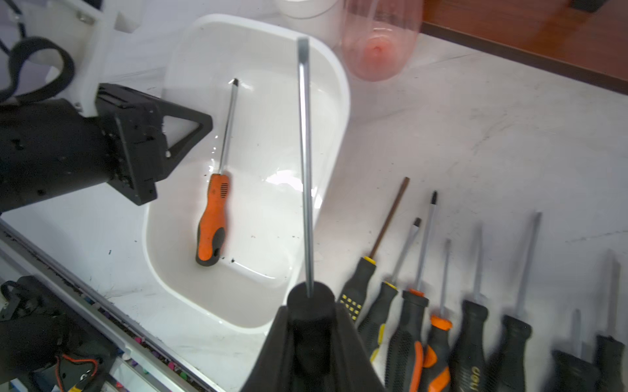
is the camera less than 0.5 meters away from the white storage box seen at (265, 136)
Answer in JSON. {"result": true}
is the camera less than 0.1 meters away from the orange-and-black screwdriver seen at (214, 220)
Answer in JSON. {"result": false}
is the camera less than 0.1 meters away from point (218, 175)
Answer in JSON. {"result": false}
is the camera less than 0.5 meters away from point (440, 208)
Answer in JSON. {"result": true}
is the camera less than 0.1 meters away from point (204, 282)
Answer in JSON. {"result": false}
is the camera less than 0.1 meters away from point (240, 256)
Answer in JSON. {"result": false}
